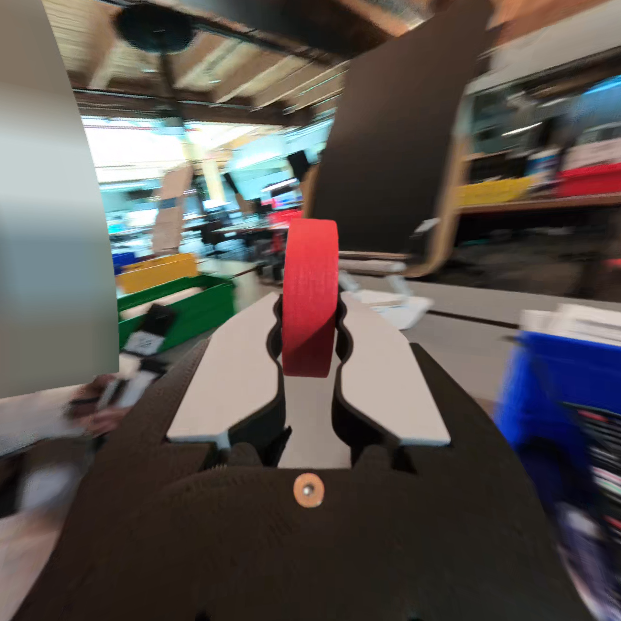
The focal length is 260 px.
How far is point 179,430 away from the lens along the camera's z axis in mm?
65

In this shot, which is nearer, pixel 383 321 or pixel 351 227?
pixel 383 321

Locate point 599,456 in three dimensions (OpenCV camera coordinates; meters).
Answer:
(0.246, 0.124, 0.222)

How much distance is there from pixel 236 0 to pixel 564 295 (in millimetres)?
3567

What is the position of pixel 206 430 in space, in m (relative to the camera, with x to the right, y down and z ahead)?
(-0.026, 0.030, 0.065)

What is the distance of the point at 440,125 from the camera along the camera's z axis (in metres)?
0.42

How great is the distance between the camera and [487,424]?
0.07 m

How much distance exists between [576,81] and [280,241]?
18.699 ft

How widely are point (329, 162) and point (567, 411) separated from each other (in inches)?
22.14

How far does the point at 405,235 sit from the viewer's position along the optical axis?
44.5 cm

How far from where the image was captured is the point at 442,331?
49.4 centimetres

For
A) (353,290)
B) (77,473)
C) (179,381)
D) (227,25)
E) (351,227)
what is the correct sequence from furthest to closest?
1. (227,25)
2. (353,290)
3. (351,227)
4. (77,473)
5. (179,381)

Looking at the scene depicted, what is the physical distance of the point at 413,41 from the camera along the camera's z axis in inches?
18.86

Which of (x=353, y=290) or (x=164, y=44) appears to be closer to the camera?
(x=353, y=290)

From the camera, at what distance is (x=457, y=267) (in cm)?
261.2

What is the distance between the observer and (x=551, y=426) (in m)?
0.27

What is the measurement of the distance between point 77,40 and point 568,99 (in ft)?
24.87

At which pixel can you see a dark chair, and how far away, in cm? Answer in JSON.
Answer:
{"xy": [396, 161], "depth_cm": 46.2}

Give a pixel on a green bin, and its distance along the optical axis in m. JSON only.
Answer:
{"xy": [188, 309], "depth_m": 0.599}
